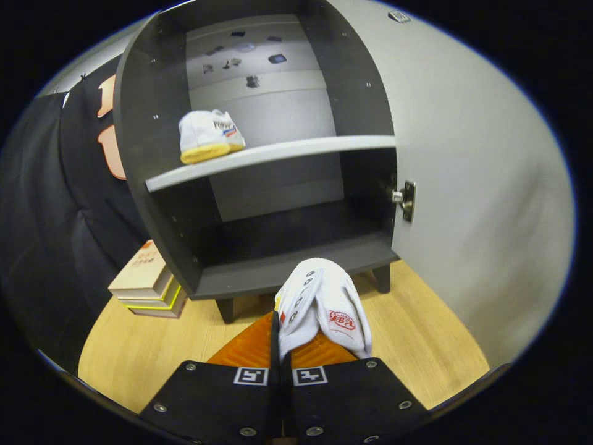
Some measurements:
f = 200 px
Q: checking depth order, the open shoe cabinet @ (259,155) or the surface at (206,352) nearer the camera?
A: the open shoe cabinet @ (259,155)
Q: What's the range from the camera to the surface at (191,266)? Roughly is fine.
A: 11 inches
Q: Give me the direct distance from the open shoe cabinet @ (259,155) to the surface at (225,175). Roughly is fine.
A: 11 inches
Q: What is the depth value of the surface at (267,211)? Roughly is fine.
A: 20 inches
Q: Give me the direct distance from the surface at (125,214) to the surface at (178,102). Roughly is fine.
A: 25 inches
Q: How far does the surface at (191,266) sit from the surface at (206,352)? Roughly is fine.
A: 7 inches
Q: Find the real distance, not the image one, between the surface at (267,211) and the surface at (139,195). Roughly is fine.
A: 13 inches
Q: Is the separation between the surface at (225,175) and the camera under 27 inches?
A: yes
